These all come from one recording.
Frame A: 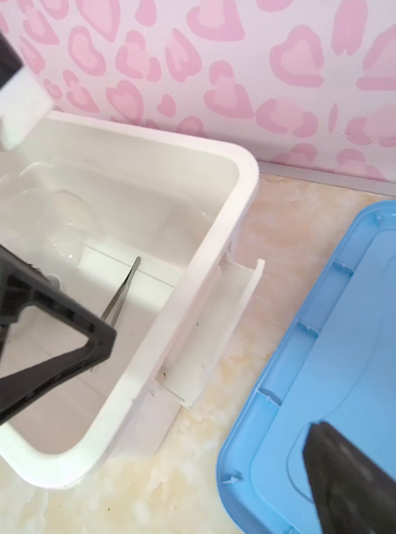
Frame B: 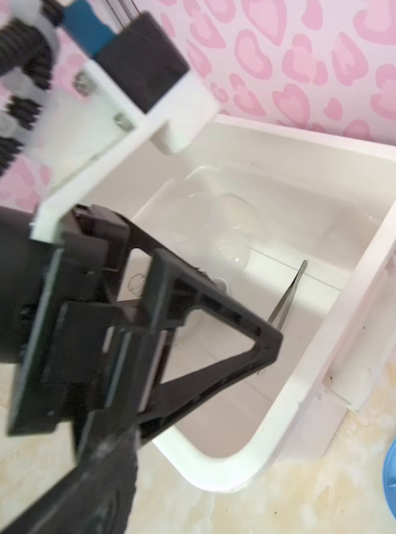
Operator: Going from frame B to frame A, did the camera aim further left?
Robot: no
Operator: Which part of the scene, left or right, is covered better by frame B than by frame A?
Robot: left
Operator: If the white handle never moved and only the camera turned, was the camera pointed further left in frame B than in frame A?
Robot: yes
